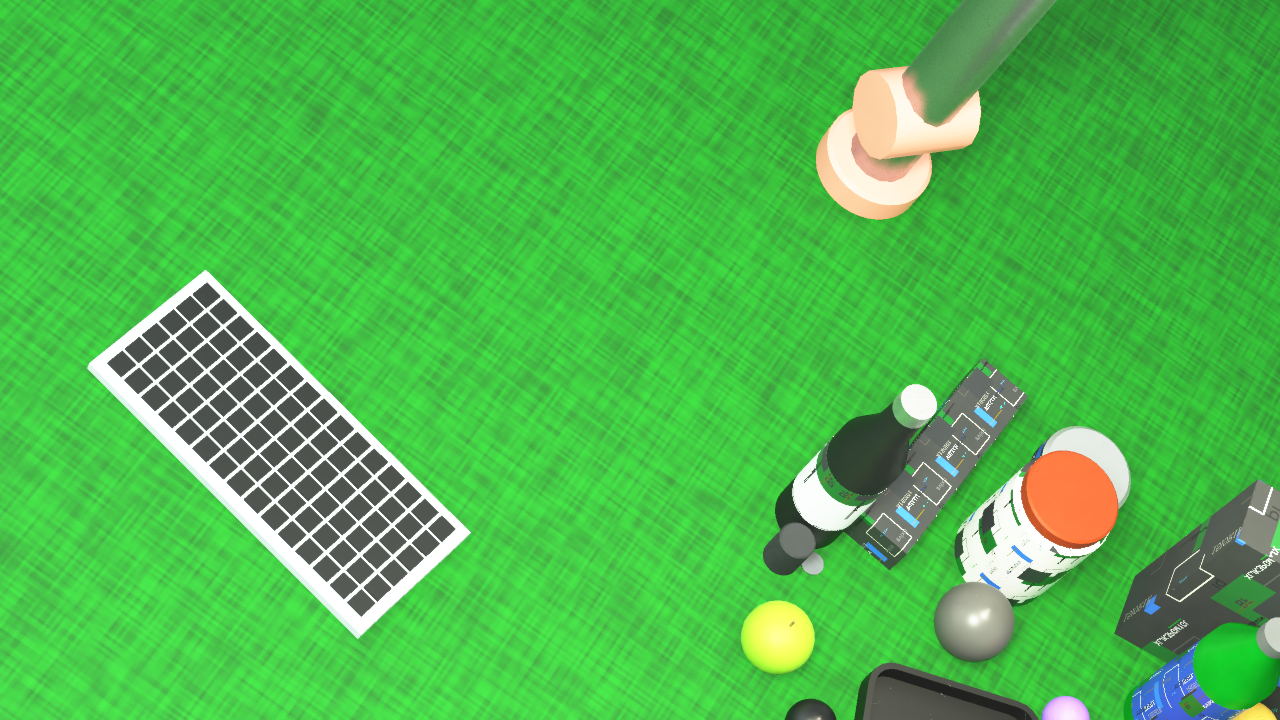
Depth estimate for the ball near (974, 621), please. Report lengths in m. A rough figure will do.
Its depth is about 2.4 m.

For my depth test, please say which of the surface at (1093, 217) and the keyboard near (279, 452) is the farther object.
It's the surface at (1093, 217).

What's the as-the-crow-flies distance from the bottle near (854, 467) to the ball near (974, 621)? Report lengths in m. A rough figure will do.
Just about 0.2 m.

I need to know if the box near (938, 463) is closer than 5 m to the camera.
yes

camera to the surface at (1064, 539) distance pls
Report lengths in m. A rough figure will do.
The camera is 2.4 m from the surface at (1064, 539).

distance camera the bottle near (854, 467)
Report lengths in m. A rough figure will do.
Roughly 2.4 m.

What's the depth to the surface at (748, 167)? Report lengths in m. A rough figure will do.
It's roughly 2.6 m from the lens.

